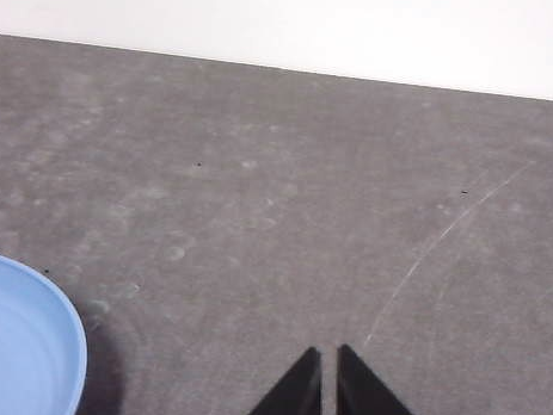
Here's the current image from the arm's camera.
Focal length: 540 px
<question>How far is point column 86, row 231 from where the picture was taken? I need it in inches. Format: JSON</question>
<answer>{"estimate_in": 14.0}</answer>
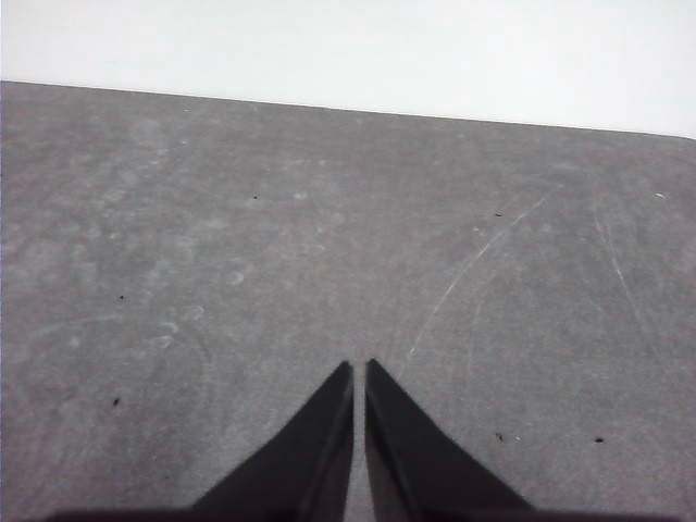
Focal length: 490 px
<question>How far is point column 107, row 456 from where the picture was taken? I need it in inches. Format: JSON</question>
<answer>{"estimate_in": 8.8}</answer>
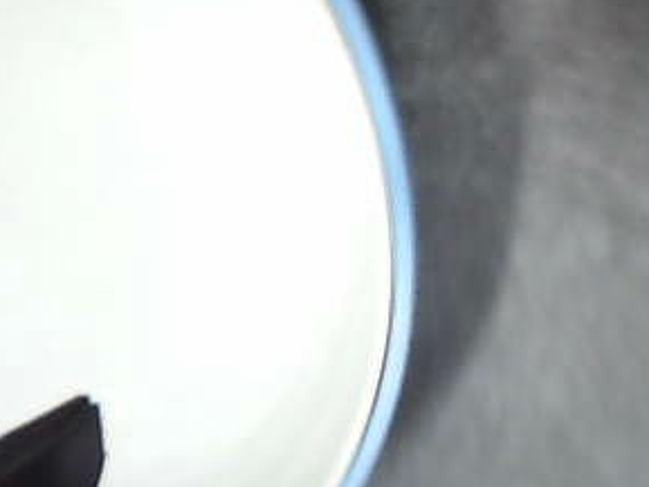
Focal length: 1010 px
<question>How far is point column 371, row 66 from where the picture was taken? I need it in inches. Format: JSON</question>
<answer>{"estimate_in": 6.3}</answer>
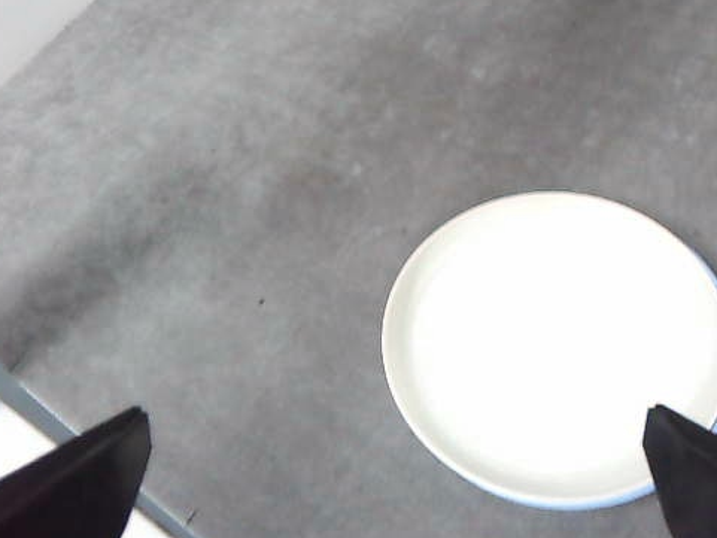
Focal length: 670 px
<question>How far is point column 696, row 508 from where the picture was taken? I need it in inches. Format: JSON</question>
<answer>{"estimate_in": 4.0}</answer>
